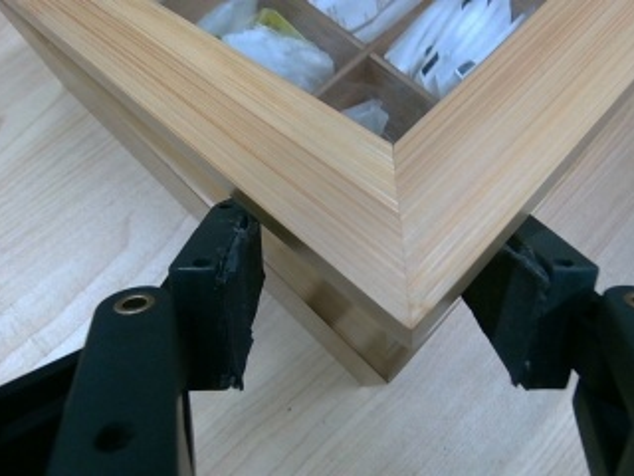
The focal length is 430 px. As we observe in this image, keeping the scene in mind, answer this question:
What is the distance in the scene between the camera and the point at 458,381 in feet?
0.605

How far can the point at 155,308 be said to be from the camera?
0.240 feet

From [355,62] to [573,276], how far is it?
110 mm

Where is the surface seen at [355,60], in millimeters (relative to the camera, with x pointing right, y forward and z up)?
(14, 153, 63)

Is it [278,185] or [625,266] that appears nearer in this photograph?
[278,185]

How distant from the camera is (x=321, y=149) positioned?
86 millimetres

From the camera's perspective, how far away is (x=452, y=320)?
0.193m

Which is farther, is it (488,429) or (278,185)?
(488,429)

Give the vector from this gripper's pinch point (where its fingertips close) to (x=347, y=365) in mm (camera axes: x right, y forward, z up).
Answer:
(-1, 66, -51)

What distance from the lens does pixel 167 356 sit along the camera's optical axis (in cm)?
6.3

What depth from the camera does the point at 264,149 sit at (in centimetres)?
8.8

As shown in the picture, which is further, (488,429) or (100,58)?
(488,429)

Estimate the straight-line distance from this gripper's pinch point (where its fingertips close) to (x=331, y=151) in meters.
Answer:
0.034

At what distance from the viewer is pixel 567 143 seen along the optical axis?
3.16 inches

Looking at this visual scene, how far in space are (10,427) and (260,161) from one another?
2.37 inches

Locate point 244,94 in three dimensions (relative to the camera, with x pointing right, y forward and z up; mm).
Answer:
(-16, 94, 31)

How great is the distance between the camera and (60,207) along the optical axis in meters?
0.217

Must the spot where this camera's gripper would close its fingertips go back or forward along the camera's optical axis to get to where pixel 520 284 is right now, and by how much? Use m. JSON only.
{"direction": "back", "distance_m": 0.030}

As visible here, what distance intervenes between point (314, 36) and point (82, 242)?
0.473 feet

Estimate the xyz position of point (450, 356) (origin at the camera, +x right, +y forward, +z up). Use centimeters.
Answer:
(5.9, 18.8, -5.2)

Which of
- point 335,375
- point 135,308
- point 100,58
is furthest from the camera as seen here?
point 335,375

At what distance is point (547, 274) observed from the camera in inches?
2.96

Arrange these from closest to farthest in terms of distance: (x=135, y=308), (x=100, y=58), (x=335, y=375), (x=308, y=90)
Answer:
(x=135, y=308)
(x=100, y=58)
(x=308, y=90)
(x=335, y=375)

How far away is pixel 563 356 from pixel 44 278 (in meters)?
0.214

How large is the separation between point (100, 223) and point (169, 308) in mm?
163

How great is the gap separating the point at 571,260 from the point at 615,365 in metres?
0.019

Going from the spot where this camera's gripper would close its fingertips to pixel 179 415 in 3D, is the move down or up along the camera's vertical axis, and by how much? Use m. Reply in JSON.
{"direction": "down", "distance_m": 0.021}
